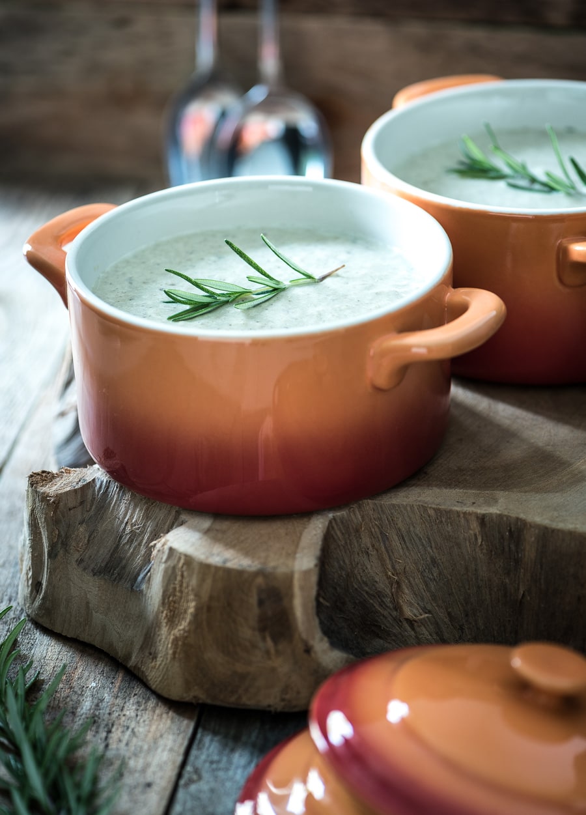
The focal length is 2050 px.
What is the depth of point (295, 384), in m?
0.558
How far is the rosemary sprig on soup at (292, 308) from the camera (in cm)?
59.2
